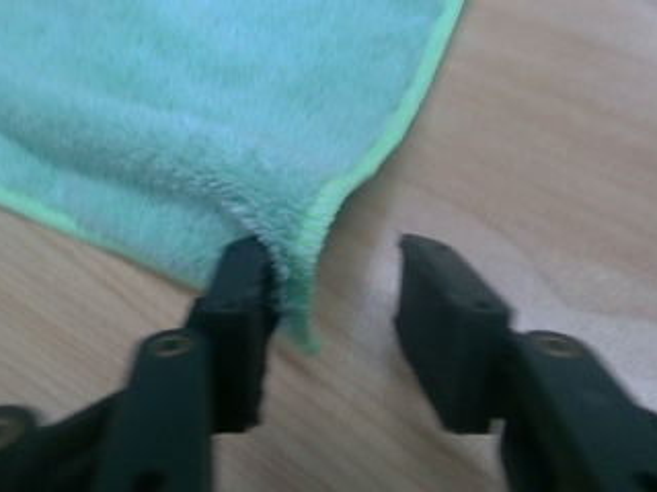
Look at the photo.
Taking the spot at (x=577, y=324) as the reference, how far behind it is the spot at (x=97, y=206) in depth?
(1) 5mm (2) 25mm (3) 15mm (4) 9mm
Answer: 2
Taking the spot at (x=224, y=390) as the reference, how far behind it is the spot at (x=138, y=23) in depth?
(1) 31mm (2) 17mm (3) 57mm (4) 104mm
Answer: 4
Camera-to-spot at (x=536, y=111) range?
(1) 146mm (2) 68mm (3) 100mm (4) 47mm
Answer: 1
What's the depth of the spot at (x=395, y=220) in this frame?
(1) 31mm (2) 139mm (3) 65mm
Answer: 2
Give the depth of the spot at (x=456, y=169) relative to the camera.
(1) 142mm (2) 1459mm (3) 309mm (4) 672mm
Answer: 1
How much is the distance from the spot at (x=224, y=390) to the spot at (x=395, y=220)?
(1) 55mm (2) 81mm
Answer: 2
